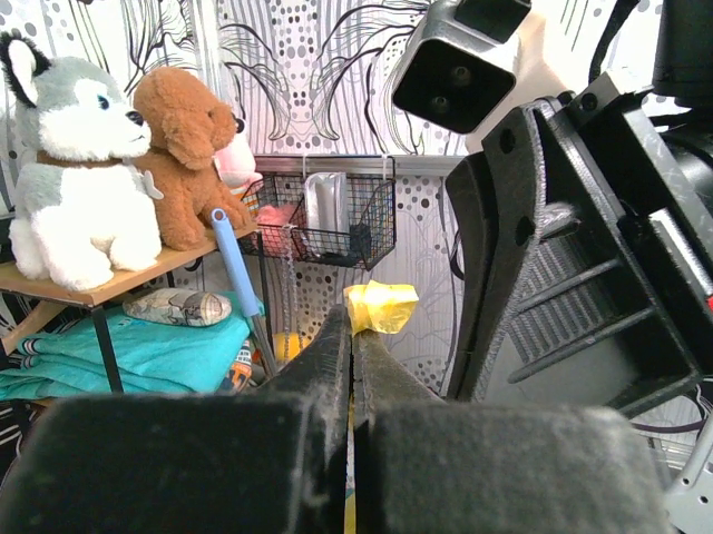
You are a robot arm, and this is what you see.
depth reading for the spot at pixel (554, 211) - 5.0 inches
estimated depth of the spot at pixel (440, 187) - 28.7 inches
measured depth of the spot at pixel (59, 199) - 16.7 inches
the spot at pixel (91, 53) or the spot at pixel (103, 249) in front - The spot at pixel (103, 249)
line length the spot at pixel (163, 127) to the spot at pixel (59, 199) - 5.7 inches
